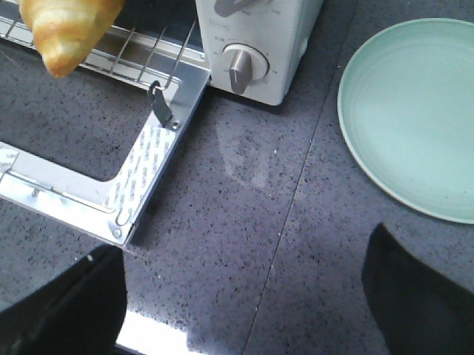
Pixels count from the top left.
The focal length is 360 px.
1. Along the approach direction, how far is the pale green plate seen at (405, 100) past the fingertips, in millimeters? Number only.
246
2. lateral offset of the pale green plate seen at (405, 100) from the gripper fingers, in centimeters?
15.4 right
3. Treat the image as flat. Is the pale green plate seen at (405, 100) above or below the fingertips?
above
